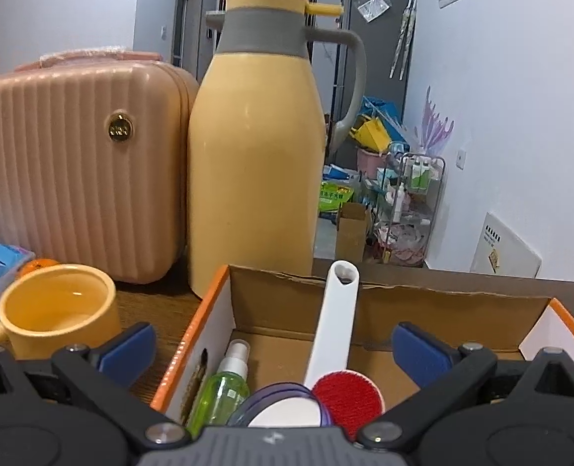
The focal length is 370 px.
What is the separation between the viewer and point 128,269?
361mm

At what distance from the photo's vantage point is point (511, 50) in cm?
112.4

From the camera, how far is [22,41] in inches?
81.71

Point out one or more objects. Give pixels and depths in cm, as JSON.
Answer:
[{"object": "yellow thermos jug", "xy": [257, 150], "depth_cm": 31.7}, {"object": "white-handled brush", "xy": [335, 320], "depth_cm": 26.1}, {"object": "green spray bottle", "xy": [224, 391], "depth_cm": 22.9}, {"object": "orange-rimmed cardboard box", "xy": [272, 293], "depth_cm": 32.0}, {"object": "pink ribbed case", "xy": [68, 161], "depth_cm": 31.5}, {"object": "yellow mug", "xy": [53, 315], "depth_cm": 26.4}]

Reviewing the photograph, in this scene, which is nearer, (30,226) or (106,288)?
(106,288)

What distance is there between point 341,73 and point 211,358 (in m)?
2.745

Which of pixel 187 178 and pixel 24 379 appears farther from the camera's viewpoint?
pixel 187 178

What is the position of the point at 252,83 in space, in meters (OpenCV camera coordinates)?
(-0.029, -0.130, 0.304)

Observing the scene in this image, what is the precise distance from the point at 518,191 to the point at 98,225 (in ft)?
4.229

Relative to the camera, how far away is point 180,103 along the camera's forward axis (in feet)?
1.079

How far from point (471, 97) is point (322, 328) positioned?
1685mm

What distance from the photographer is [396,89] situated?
264.1 cm

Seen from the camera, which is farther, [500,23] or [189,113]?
[500,23]

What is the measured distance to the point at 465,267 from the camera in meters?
1.484

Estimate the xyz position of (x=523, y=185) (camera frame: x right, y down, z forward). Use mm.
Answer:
(823, -166, 1096)

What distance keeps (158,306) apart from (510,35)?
4.990 feet

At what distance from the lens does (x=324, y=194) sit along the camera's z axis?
103.89 inches

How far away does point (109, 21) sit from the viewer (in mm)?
2064
